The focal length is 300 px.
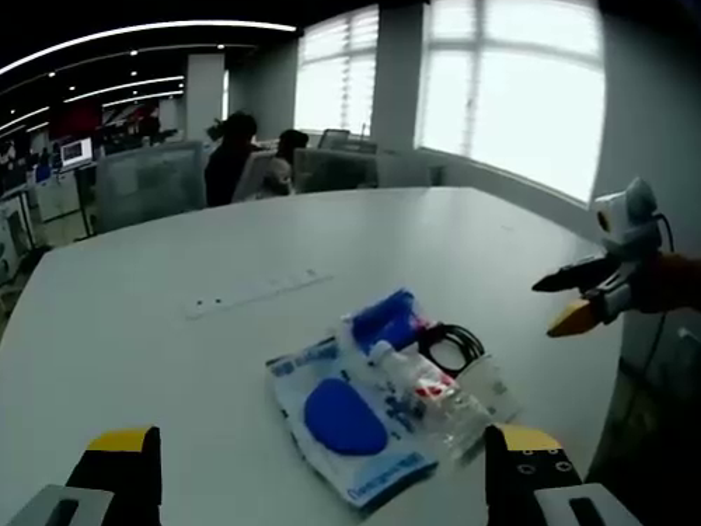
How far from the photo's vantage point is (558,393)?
346 mm

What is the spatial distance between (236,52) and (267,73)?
39.56 inches

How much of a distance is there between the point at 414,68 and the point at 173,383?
3.301 metres

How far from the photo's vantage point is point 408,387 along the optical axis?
32.4cm

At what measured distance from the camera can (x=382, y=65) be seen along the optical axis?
291.5 centimetres

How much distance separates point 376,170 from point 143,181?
1205 millimetres

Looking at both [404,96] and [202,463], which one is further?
[404,96]

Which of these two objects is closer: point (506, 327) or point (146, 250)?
point (506, 327)

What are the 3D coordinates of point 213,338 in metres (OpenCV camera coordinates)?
(-0.209, 0.113, 0.412)

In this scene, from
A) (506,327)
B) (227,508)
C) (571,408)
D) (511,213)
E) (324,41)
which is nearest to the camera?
(227,508)

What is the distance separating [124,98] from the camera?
13.231 feet

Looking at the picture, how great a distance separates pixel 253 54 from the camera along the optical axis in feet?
16.242

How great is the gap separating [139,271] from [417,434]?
0.661 metres

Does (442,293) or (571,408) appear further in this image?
(442,293)

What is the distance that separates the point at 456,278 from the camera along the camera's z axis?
62.8 centimetres

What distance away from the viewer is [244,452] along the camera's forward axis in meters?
0.257

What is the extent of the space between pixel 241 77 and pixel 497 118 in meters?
5.769

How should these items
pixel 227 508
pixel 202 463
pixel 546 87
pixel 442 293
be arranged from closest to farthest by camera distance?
pixel 227 508
pixel 202 463
pixel 442 293
pixel 546 87

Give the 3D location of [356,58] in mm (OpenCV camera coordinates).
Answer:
(113, -2652, 3189)

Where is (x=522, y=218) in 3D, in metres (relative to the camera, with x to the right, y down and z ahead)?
(0.796, -0.222, 1.210)

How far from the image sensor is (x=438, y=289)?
0.581m

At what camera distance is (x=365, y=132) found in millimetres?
3457

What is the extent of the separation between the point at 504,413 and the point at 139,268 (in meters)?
0.775
